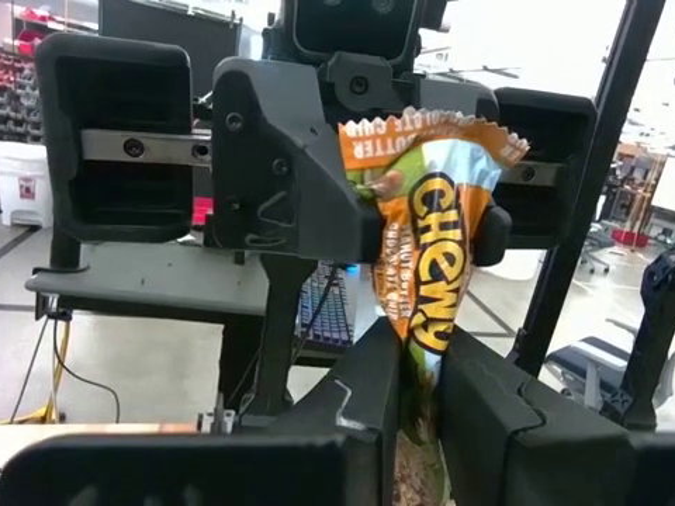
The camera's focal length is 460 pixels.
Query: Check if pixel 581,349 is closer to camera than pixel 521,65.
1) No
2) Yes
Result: 2
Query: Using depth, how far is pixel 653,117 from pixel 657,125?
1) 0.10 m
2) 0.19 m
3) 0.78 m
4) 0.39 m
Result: 1
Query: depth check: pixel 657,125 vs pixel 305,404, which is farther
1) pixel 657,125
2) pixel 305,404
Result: 1
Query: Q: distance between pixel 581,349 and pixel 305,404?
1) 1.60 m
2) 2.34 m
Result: 2
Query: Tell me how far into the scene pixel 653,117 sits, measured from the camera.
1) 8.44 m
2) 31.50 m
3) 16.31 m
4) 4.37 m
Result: 4
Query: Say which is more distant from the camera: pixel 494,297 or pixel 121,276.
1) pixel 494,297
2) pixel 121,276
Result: 1
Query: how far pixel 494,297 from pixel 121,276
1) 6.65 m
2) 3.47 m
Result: 2
